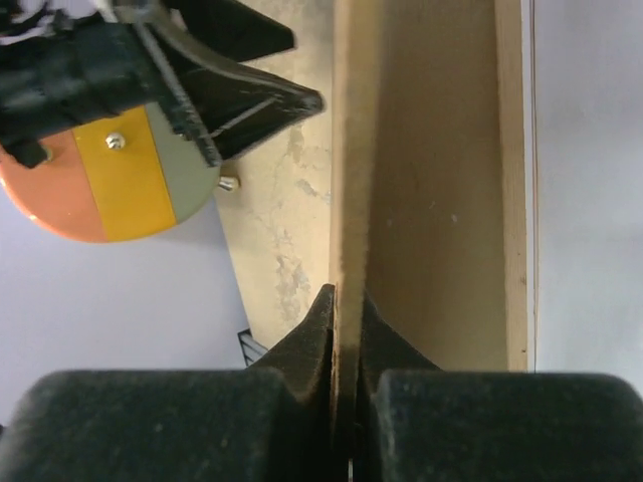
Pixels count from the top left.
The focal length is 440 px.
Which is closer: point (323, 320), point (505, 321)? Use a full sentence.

Between point (505, 321) and point (323, 320), the nearer to the camera turns out to be point (323, 320).

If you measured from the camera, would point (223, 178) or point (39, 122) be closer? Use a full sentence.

Of point (223, 178) and point (39, 122), nearest the camera position is point (39, 122).

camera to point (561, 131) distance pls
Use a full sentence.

Point (561, 131) appears at a camera distance of 22.6 centimeters.

